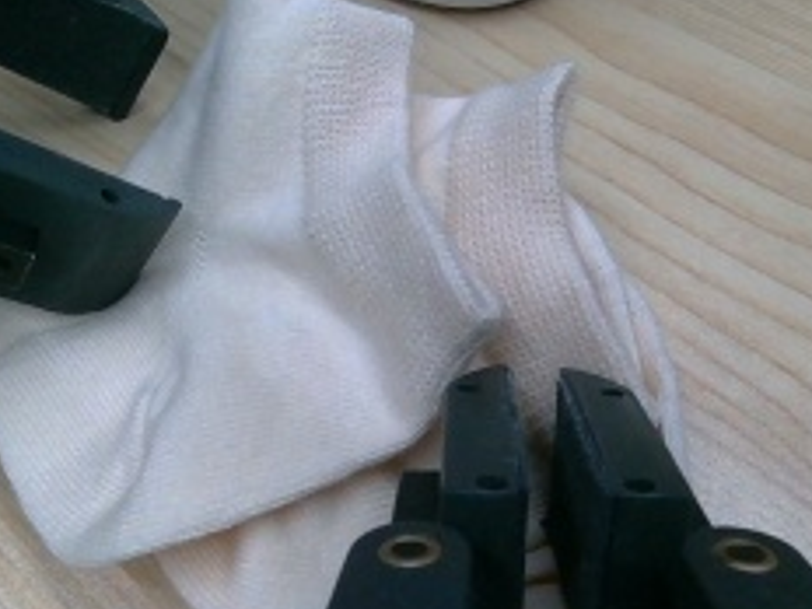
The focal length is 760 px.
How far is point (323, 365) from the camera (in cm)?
10.2
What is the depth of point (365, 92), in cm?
10.7
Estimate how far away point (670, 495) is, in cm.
6.9
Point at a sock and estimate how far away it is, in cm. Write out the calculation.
Pixel: (260, 379)
Edges: (32, 516), (409, 131)
Size in pixels = √((409 - 32)² + (516 - 131)²) = 539 px
Physical size ≈ 7.6 cm
Depth = focal length · physical size / size in pixels = 760 · 7.6 / 539 = 10.7 cm
